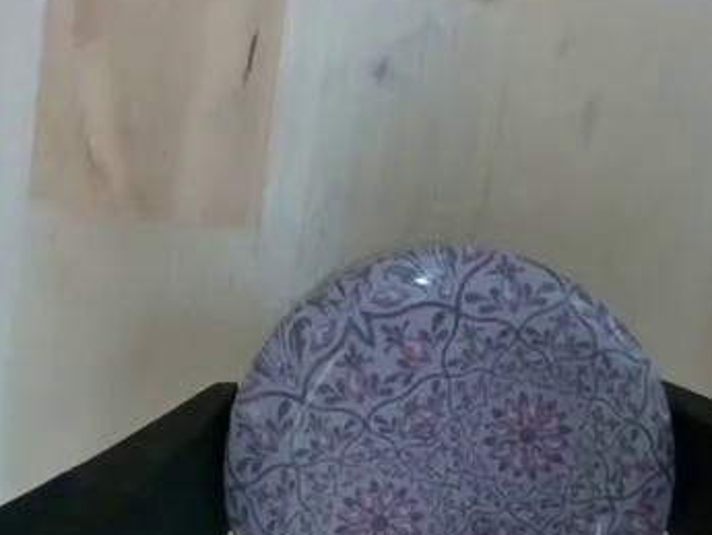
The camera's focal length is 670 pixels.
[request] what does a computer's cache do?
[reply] it keeps recently or often used data close at hand so the computer can get to it faster.
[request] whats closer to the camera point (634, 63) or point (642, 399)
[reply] point (642, 399)
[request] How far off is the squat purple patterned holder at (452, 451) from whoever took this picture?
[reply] 88 mm
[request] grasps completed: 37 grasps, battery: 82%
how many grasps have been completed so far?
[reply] 37 grasps
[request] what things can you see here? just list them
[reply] round patterned object, wooden surface, black gripper fingers
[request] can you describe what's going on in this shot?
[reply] a shiny, round purple object with a floral pattern sits between two black gripper fingers near the bottom of the view. behind it is a pale wooden surface with a darker brownish patch at the upper left. nothing else is lying on the wood that's in view.
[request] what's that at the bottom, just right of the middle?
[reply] a round purple object with a floral pattern
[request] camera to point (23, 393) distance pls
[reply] 129 mm
